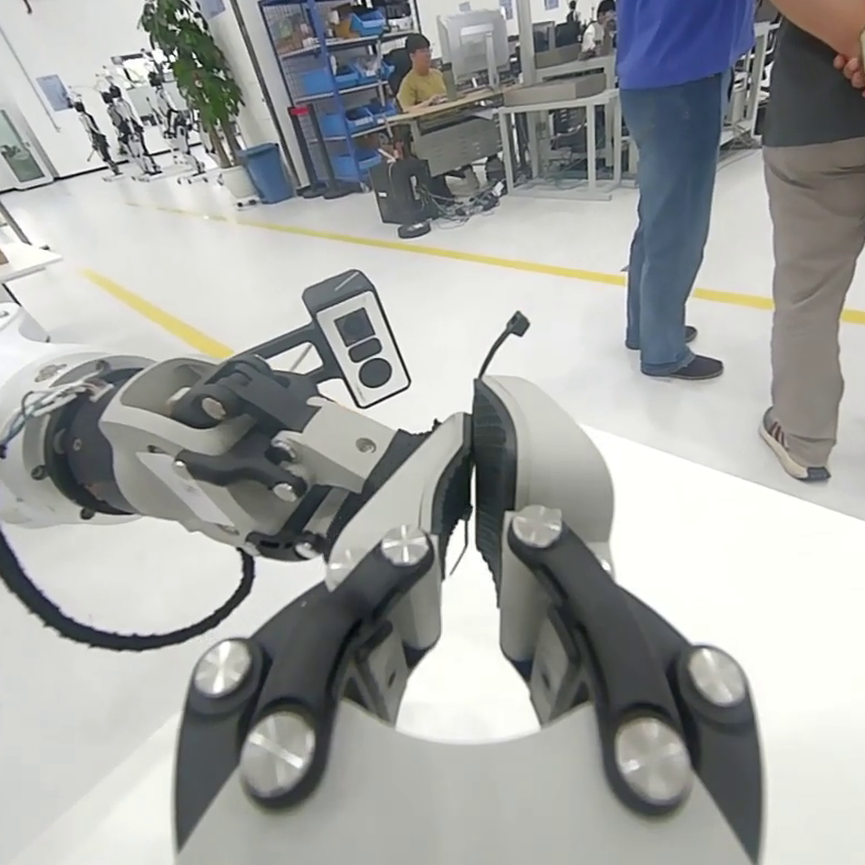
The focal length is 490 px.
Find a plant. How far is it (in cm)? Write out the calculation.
Pixel: (170, 20)
Opposite edges: (176, 84), (225, 56)
Span in pixels = √((225 - 176)² + (84 - 56)²) = 56 px
True span ≈ 52.9 cm
Depth = focal length · true span / span in pixels = 490 · 52.9 / 56 = 462.9 cm
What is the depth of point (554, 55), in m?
3.767
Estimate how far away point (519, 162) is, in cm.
404.2
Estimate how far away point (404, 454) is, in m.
0.150
